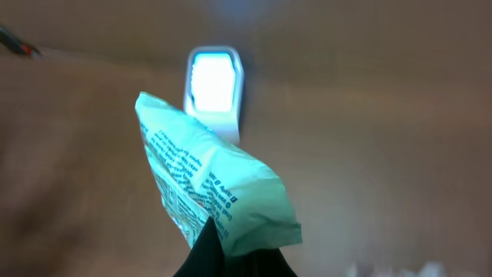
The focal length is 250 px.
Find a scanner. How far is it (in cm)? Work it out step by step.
Location: (214, 88)
Opposite edges: (184, 91), (241, 96)
Apparent size = sqrt((241 - 184)^2 + (96 - 91)^2) = 57 px
True size ≈ 9.2 cm
Depth = focal length * true size / apparent size = 250 * 9.2 / 57 = 40.4 cm
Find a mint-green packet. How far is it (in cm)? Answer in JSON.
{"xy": [211, 181], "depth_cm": 8.5}
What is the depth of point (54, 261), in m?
0.40
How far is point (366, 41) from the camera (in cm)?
40.6
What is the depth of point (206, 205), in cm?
8.9
